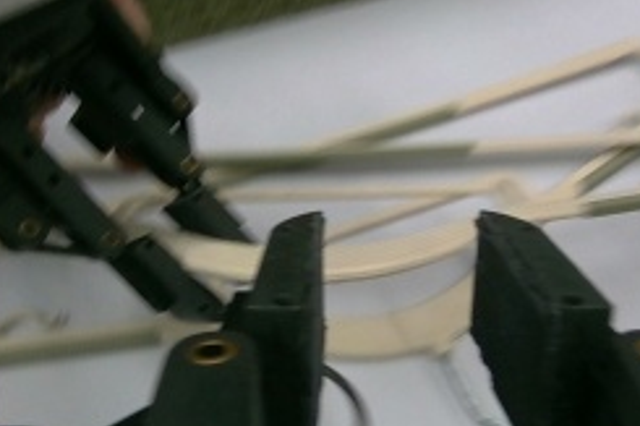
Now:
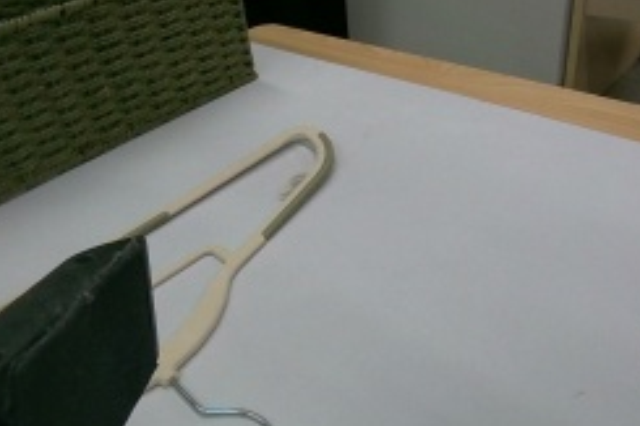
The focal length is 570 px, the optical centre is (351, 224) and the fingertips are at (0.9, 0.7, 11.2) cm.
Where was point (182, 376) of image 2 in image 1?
[456, 355]
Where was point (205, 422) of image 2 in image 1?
out of view
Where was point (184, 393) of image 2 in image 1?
[455, 382]
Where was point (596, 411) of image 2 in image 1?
out of view
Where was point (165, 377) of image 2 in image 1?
[441, 344]
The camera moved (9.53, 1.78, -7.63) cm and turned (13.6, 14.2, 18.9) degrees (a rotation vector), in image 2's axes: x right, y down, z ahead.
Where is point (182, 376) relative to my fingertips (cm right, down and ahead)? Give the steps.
Same point in image 1: (456, 355)
Lens distortion: small
With the camera's turn undone = (456, 355) rotated by (-13.6, -14.2, -18.9) degrees = (380, 480)
Parallax in x = 380 - 182 = 198 px
Pixels from centre = 380 - 351 = 29 px
Depth = (focal length · move right - pixels from centre · move ahead) / parallax = (570 · 9.53 - 29 · (-7.63)) / 198 = (5432.1 - (-221.27)) / 198 = 5653.37 / 198 = 28.6 cm
Right of the camera = (x - centre x) · depth / focal length = (182 - 351) · 28.6 / 570 = -8.5 cm
Down from the camera = (y - centre y) · depth / focal length = (376 - 224) · 28.6 / 570 = 7.6 cm
From the fingertips = (right, down, depth) - fingertips = (-8.5, 7.6, 28.6) - (0.9, 0.7, 11.2) = (-9.4, 6.9, 17.4) cm
If I closed now, would that point be between the fingertips? no
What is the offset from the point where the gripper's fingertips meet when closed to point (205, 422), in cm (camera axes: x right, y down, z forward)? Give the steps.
Same point in image 1: out of view, so can't triangulate
Estimated depth ≈ 26.1 cm
Right of the camera = (x - centre x) · depth / focal length = (205 - 351) · 26.1 / 570 = -6.7 cm
Down from the camera = (y - centre y) · depth / focal length = (422 - 224) · 26.1 / 570 = 9.1 cm
From the fingertips = (right, down, depth) - fingertips = (-6.7, 9.1, 26.1) - (0.9, 0.7, 11.2) = (-7.6, 8.4, 14.9) cm
If I closed now, would that point be between the fingertips? no
